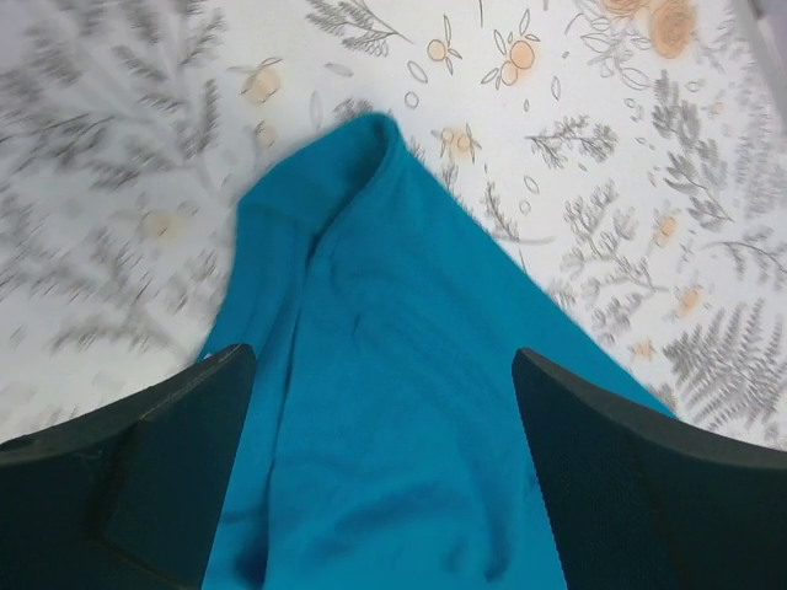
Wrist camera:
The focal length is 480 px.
Along where the gripper points, the separation between its tips and the teal shirt at <383, 407> is 1.3 inches.
